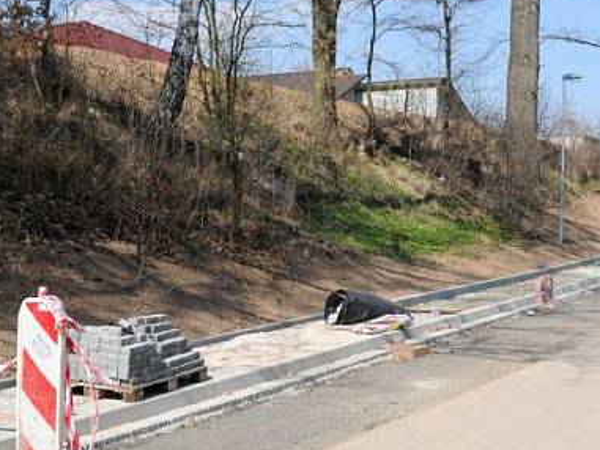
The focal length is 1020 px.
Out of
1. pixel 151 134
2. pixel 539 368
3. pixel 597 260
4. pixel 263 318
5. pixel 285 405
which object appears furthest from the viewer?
pixel 597 260

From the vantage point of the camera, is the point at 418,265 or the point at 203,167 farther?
the point at 418,265

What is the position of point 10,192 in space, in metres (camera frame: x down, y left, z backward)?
(-0.45, 4.03, -14.04)

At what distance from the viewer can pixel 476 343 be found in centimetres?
1372

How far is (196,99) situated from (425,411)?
45.8 feet

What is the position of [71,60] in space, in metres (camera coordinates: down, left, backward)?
(-2.99, 4.16, -18.62)

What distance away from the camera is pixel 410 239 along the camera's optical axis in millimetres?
23036

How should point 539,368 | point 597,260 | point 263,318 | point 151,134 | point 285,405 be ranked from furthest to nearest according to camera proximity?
point 597,260
point 151,134
point 263,318
point 539,368
point 285,405

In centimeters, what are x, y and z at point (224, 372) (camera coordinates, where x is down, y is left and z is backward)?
(155, 80, -1063)

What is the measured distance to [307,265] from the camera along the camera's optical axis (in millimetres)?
18120

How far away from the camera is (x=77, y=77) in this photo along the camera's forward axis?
18333 millimetres

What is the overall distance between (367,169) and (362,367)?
1483cm

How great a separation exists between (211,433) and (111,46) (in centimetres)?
1467

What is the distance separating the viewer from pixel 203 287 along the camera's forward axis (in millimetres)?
14873

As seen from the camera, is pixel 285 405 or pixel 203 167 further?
pixel 203 167

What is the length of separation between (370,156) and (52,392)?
21909mm

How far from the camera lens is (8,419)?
8353 millimetres

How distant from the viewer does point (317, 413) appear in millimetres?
9196

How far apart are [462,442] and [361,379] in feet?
10.3

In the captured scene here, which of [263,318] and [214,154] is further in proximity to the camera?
[214,154]

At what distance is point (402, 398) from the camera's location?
981cm

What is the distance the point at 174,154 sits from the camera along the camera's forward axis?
17.7 metres

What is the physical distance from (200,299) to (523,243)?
15828 millimetres
